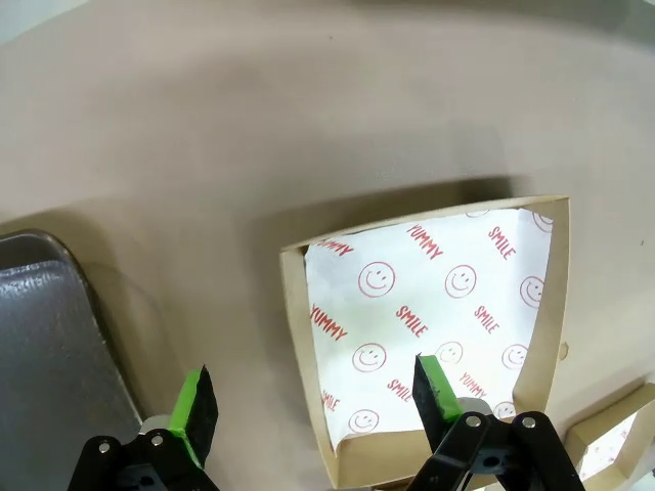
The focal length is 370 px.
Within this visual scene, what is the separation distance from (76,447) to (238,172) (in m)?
0.21

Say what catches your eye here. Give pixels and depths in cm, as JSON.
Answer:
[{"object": "empty box", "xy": [298, 349], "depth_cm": 16.4}]

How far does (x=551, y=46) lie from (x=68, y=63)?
250mm

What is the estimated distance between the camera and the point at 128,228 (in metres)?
0.16

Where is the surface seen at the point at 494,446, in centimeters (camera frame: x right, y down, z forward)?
(4.8, 5.3, 8.5)

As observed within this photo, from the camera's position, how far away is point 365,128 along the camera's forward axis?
158 millimetres

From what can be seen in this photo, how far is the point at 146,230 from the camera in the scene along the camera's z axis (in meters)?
0.16

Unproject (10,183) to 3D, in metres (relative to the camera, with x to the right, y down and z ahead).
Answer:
(-0.162, -0.036, 0.142)

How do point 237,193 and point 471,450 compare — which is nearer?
point 471,450

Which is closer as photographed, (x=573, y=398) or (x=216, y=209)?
(x=216, y=209)

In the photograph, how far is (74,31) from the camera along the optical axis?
12.7 cm

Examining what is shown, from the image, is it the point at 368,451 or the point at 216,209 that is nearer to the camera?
the point at 216,209

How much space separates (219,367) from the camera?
0.18 m

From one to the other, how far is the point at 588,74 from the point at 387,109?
13.5 centimetres

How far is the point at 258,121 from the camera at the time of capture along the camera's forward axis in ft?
0.50

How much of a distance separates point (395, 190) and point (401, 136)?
0.083 ft

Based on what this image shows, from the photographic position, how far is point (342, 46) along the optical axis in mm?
147

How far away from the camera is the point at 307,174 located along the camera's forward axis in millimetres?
161
